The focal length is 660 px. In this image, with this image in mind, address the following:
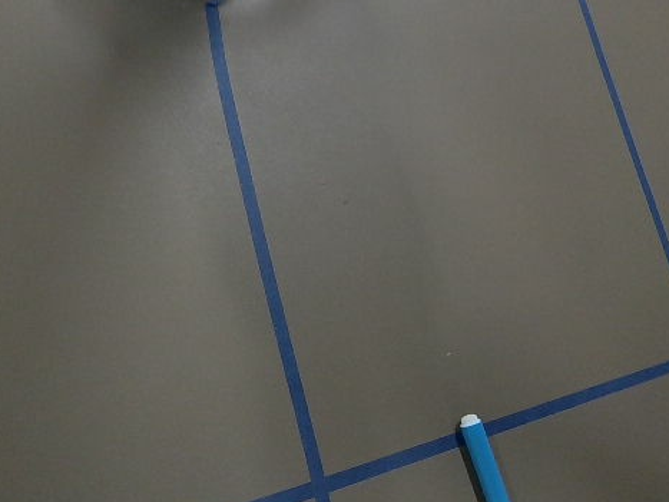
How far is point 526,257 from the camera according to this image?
561 millimetres

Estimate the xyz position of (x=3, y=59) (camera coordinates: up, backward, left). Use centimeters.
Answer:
(12.4, -41.8, 21.5)

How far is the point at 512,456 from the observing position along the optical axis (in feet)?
1.66

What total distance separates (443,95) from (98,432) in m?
0.38

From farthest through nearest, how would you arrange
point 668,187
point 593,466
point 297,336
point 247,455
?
point 668,187
point 593,466
point 297,336
point 247,455

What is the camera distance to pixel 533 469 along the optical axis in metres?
0.51

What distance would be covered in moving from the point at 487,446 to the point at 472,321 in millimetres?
93

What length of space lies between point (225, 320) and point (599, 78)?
45.2 cm

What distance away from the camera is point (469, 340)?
51.7 cm

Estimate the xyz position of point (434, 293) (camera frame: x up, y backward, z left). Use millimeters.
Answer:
(-32, -514, -77)

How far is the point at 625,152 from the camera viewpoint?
25.40 inches

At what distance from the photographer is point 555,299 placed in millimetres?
563

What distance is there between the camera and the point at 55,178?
415 millimetres

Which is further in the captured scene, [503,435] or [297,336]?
[503,435]

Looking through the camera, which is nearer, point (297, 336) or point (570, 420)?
point (297, 336)

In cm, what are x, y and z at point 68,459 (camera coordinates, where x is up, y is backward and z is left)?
(-11.9, -38.1, 15.3)

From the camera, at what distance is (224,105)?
1.567 feet

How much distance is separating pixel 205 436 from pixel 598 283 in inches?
14.30

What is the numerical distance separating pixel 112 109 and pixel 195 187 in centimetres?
7.6

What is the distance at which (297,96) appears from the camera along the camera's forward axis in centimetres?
50.5

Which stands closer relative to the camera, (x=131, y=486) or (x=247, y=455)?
(x=131, y=486)

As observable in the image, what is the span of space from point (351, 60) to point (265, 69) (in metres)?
0.08

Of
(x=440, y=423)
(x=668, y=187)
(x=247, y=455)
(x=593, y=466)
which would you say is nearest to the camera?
(x=247, y=455)
